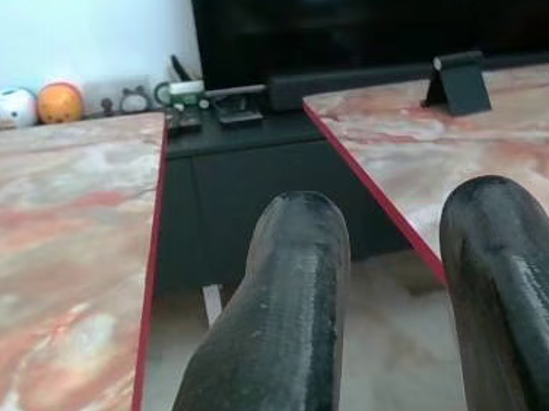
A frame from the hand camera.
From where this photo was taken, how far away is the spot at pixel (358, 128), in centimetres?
76.4 centimetres
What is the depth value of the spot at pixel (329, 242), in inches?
3.4 inches
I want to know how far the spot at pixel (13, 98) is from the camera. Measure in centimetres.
148.6 centimetres
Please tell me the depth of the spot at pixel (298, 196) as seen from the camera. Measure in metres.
0.102 metres
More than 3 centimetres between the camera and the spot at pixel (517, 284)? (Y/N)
Y
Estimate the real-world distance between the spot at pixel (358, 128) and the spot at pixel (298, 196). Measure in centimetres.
67.7 centimetres
